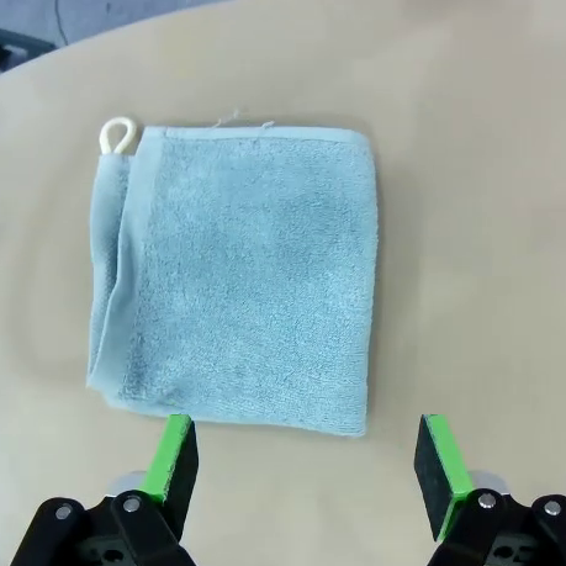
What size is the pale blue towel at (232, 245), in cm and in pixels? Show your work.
Physical size ≈ 18.7 cm
Edge pixels: (222, 420), (240, 129)
Size in the image = √((240 − 222)² + (420 − 129)²) = 292 px
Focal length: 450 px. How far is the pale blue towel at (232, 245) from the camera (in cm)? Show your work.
Distance = focal length × physical size / size in the image = 450 × 18.7 / 292 = 28.8 cm
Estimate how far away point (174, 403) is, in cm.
28.9
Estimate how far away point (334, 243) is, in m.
0.257
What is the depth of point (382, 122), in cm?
24.3
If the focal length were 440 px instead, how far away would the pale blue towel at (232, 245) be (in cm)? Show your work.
Distance = focal length × physical size / size in the image = 440 × 18.7 / 292 = 28.2 cm
